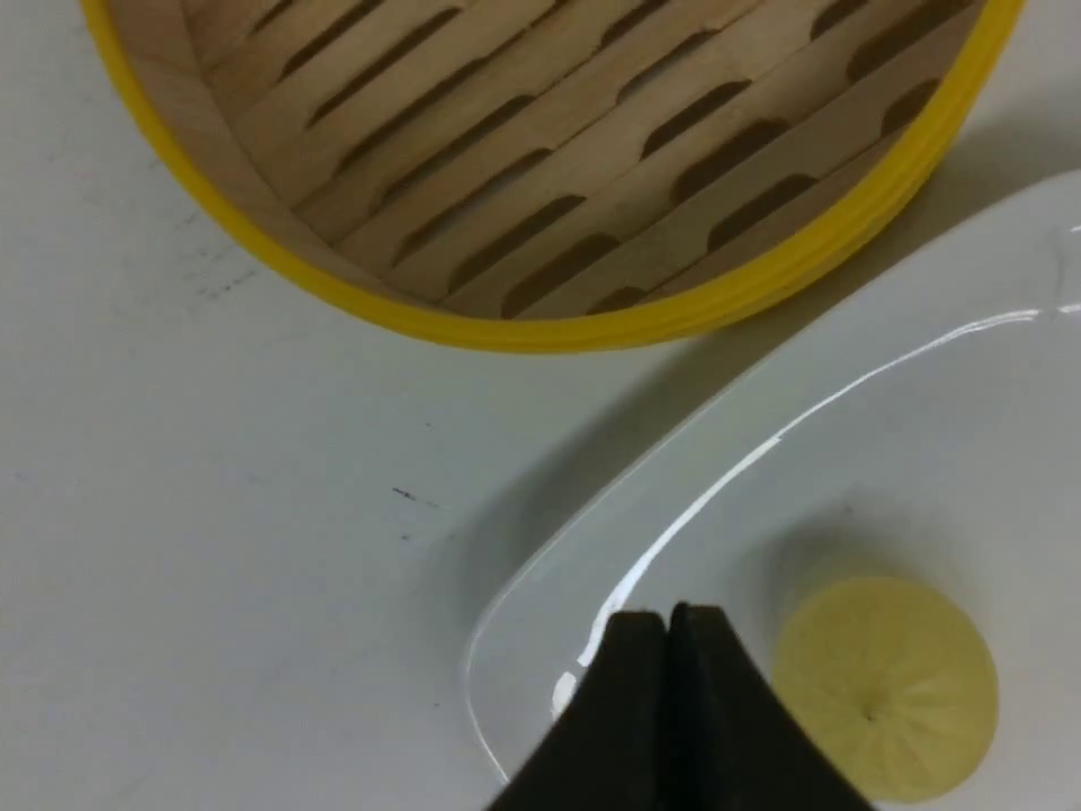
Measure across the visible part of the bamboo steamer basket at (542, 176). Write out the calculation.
Physical size ≈ 16.8 cm
Edge pixels: (176, 175), (927, 175)
Size in pixels = 927 - 176 = 751 px
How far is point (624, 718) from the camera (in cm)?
9.0
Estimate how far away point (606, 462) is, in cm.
29.1
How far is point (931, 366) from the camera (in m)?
0.262
